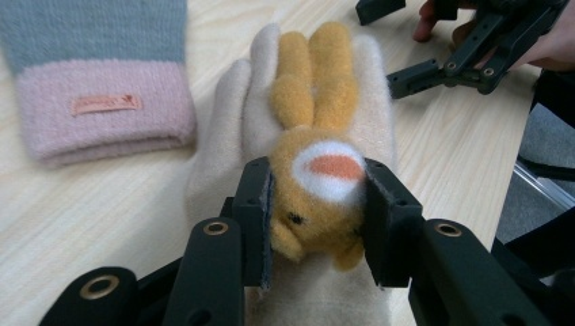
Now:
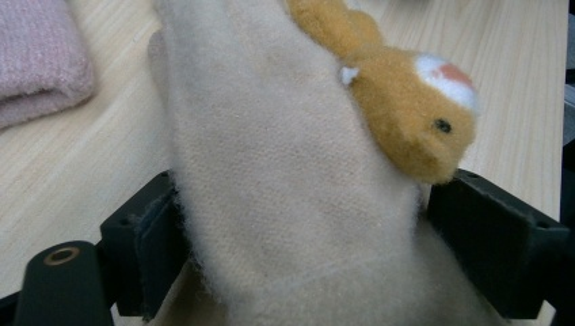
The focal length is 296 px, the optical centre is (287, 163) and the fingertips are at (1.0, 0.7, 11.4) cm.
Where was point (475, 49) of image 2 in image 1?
[448, 156]
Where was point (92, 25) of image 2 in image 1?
[198, 90]
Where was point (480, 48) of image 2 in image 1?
[452, 156]
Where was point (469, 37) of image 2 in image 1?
[446, 146]
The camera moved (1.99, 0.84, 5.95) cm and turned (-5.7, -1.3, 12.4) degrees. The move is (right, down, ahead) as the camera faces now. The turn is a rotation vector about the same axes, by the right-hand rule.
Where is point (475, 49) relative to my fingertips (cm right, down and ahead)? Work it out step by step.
In image 1: (448, 156)
Lens distortion: small
Without the rotation = (448, 156) rotated by (5.7, 1.3, -12.4) degrees = (450, 90)
Parallax in y = 90 - 49 = 41 px
Pixels from centre = 90 - 163 = -73 px
Depth = (focal length · move down - pixels from centre · move ahead) / parallax = (296 · 0.84 - (-73) · 5.95) / 41 = (248.64 - (-434.35)) / 41 = 682.99 / 41 = 16.7 cm
Right of the camera = (x - centre x) · depth / focal length = (475 - 287) · 16.7 / 296 = 10.6 cm
Down from the camera = (y - centre y) · depth / focal length = (49 - 163) · 16.7 / 296 = -6.4 cm
Offset = (right, down, depth) - fingertips = (10.6, -6.4, 16.7) - (1.0, 0.7, 11.4) = (9.6, -7.1, 5.3) cm
Is that point where the fingertips would close? no
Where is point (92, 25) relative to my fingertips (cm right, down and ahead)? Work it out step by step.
In image 1: (198, 90)
Lens distortion: small
Without the rotation = (198, 90) rotated by (5.7, 1.3, -12.4) degrees = (186, 80)
Parallax in x = 186 - 92 = 94 px
Pixels from centre = 186 - 287 = -101 px
Depth = (focal length · move right - pixels from centre · move ahead) / parallax = (296 · 1.99 - (-101) · 5.95) / 94 = (589.04 - (-600.95)) / 94 = 1189.99 / 94 = 12.7 cm
Right of the camera ≈ -8.5 cm
Down from the camera ≈ -6.0 cm
Offset = (right, down, depth) - fingertips = (-8.5, -6.0, 12.7) - (1.0, 0.7, 11.4) = (-9.5, -6.7, 1.3) cm
Is that point where the fingertips would close? no
